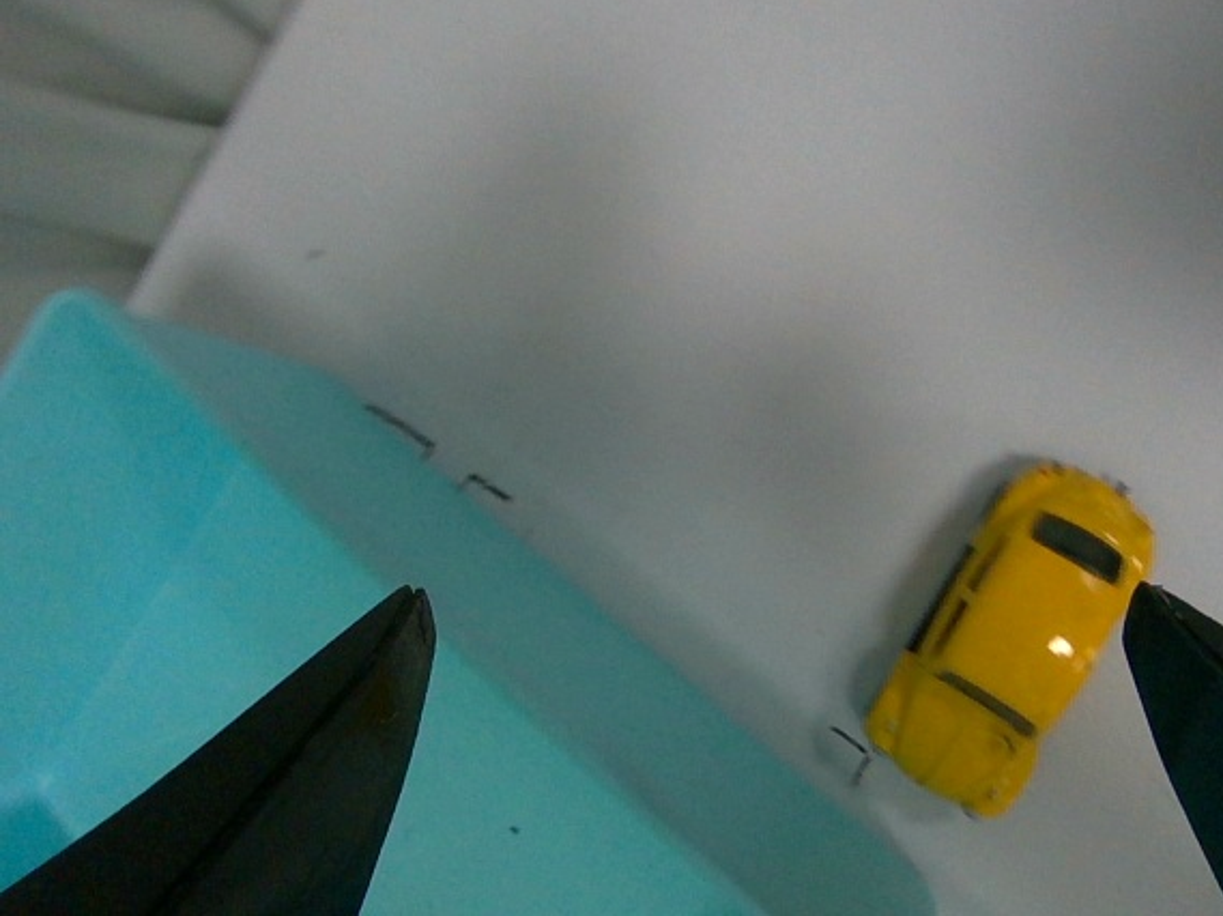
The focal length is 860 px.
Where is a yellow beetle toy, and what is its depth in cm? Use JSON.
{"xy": [1017, 635], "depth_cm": 22.4}
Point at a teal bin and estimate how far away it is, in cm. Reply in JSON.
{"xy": [194, 594], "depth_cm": 35.9}
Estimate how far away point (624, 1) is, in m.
0.328
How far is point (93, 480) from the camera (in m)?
0.294
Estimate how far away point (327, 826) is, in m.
0.078
